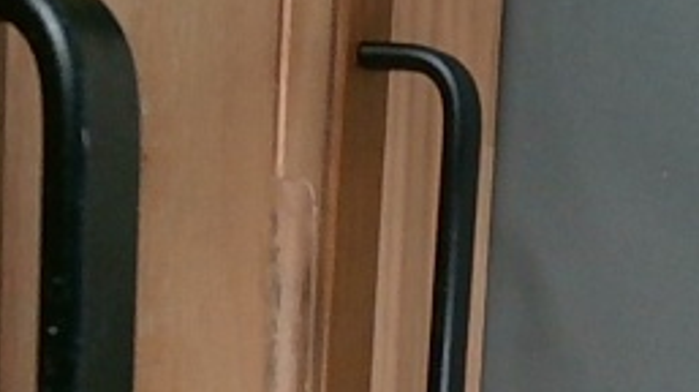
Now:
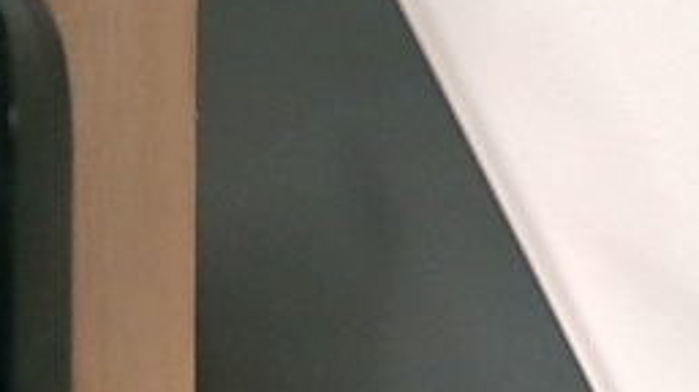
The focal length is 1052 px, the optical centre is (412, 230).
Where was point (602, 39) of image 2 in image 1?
out of view
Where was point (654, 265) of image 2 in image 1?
out of view
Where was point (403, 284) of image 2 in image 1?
out of view
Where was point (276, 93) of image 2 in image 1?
out of view
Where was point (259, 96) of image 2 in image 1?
out of view
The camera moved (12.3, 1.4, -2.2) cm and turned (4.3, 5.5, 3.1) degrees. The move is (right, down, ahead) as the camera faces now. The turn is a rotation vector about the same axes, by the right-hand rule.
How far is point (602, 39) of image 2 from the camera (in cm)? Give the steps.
Match in image 1: out of view, so can't triangulate
Depth ~ 36.8 cm
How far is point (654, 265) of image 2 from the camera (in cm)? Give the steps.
Match in image 1: out of view, so can't triangulate
Depth ~ 36.5 cm
